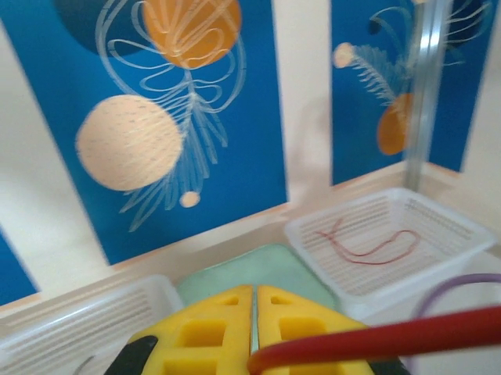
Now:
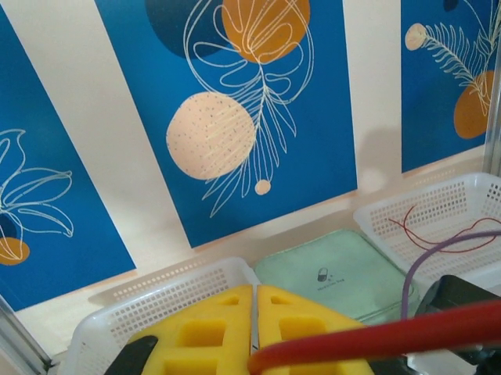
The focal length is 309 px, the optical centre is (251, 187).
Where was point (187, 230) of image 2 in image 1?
[103, 246]
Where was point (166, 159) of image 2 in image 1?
[78, 166]
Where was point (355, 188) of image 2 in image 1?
[286, 201]
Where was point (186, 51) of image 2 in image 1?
[101, 48]
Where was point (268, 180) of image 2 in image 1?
[197, 192]
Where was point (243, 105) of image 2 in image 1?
[168, 111]
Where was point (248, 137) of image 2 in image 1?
[174, 146]
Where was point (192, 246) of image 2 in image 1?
[111, 263]
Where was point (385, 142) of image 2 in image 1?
[315, 156]
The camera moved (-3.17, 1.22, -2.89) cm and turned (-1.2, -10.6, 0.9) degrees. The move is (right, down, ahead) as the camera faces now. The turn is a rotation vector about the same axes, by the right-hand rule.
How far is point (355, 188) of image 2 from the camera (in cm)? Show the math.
Match in image 1: (286, 201)
Lens distortion: small
Corrected for the turn = (286, 201) rotated by (1.2, 10.6, -0.9) degrees = (346, 194)
Parallax in x = 346 - 355 = -9 px, too small to triangulate
Depth by eye ≈ 74.1 cm
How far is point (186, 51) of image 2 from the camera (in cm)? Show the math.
Match in image 1: (101, 48)
Lens distortion: small
Corrected for the turn = (101, 48) rotated by (1.2, 10.6, -0.9) degrees = (163, 52)
Parallax in x = 163 - 186 = -23 px
Pixels from centre = 163 - 251 = -88 px
Depth = (focal length × move right - pixels from centre × move ahead) / parallax = (309 × (-3.17) - (-88) × (-2.89)) / (-23) = (-979.53 - 254.32) / (-23) = -1233.85 / (-23) = 53.6 cm
